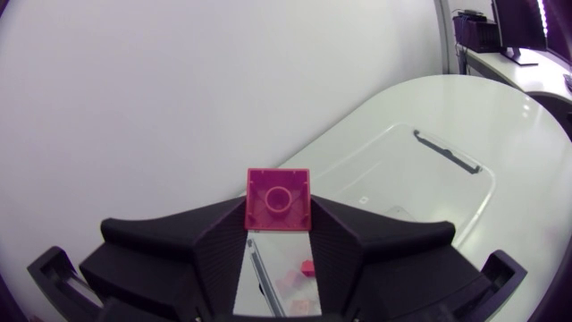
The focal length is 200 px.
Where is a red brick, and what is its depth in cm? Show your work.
Location: (279, 199)
Endpoints: (277, 230), (278, 169)
Size in the image = sqrt((278 - 277)**2 + (230 - 169)**2) = 61 px
Actual size ~ 3.1 cm
Depth = focal length * actual size / size in the image = 200 * 3.1 / 61 = 10.2 cm
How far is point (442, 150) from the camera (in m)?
0.21
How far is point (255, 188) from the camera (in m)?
0.10
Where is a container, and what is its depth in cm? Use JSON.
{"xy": [447, 191], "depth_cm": 30.3}
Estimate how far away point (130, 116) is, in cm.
34.8
